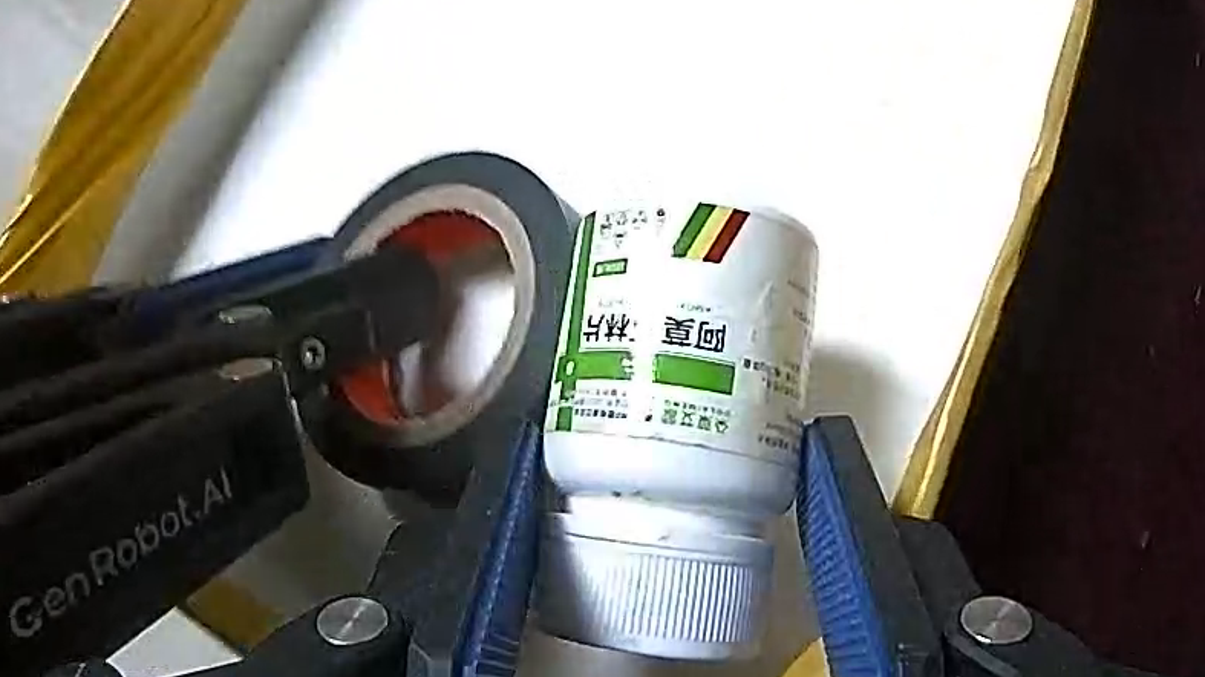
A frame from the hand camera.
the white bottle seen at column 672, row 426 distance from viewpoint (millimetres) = 106
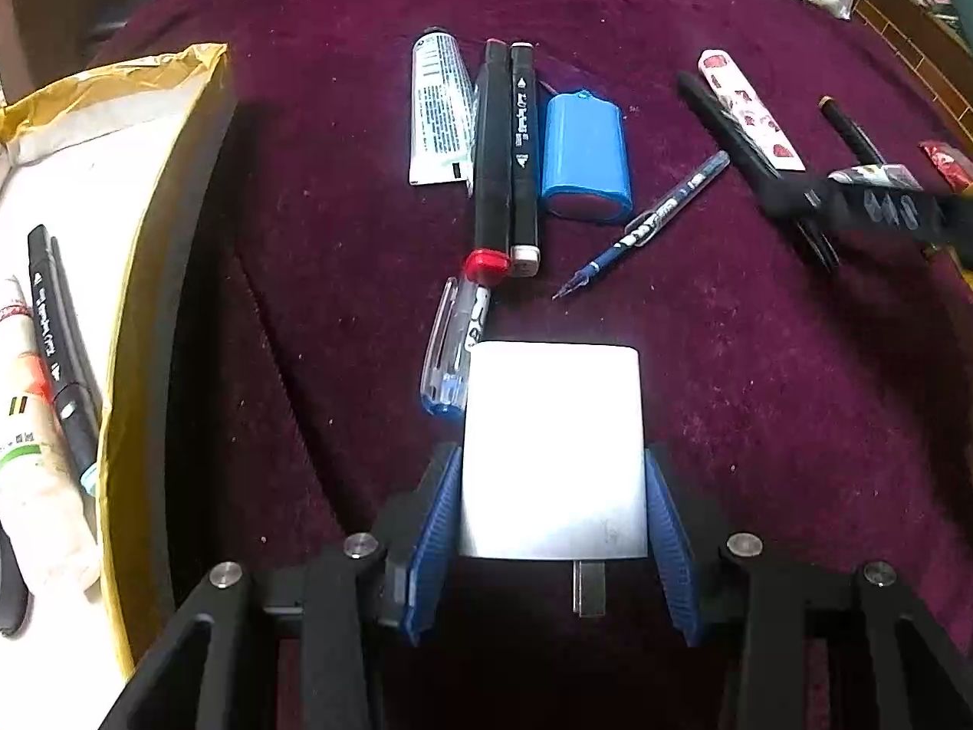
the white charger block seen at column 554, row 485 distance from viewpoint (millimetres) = 101
